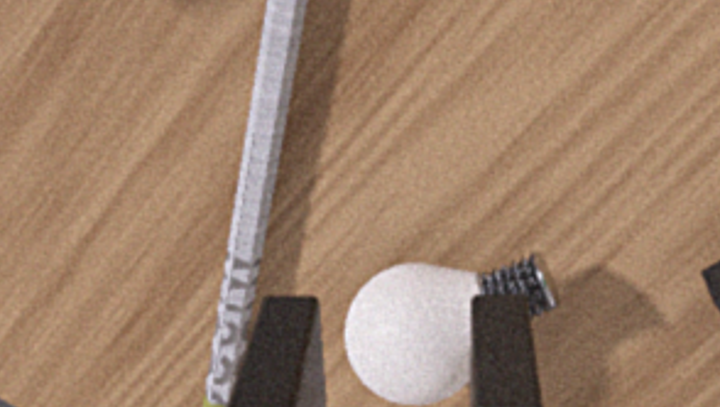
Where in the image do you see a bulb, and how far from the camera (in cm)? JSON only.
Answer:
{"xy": [429, 324], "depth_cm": 19.9}

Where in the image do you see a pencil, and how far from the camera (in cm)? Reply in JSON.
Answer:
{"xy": [260, 150], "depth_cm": 20.7}

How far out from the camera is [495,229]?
0.218 m

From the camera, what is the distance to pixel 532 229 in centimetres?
21.7

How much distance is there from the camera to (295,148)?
0.214m

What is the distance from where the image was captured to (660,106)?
201mm
